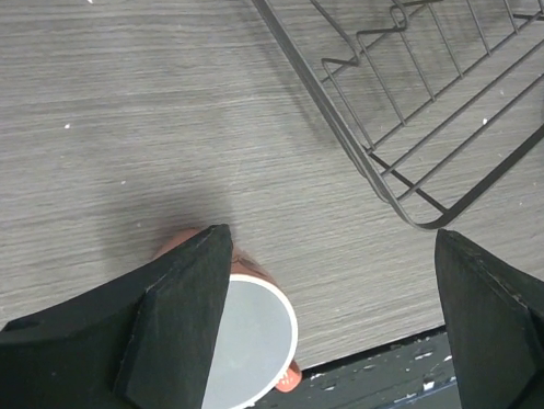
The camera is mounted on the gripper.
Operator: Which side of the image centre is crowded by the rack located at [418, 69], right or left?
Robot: right
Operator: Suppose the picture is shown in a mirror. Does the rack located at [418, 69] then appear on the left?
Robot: yes
